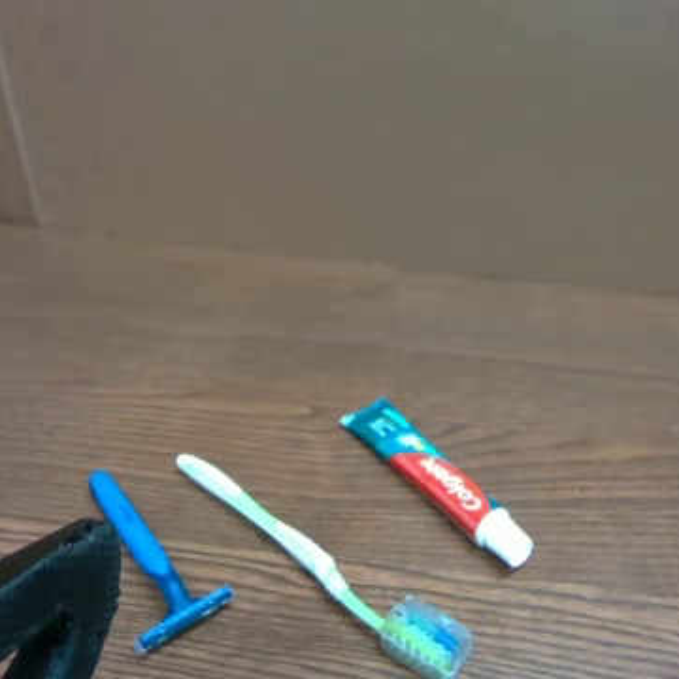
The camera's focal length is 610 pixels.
[request] Suppose a straight sweep across the picture passes the toothpaste tube at (378, 425) and then the blue razor at (189, 610). Does it end on the left or right side?
[reply] left
[request] Were the two exactly the same model, which would appear tinier in this gripper's view, the toothpaste tube at (378, 425) or the blue razor at (189, 610)?
[reply] the toothpaste tube
[request] If you slide a card upward over the picture from the bottom, which of the toothpaste tube at (378, 425) or the green-white toothbrush at (425, 634) disappears sooner?
[reply] the green-white toothbrush
[request] A list sorted from nearest to farthest from the camera puts the green-white toothbrush at (425, 634) before the toothpaste tube at (378, 425). Is that order correct or wrong?
[reply] correct
[request] If the toothpaste tube at (378, 425) were pushed toward the left edge of the photo, would it get horizontally farther from the blue razor at (189, 610)?
[reply] no
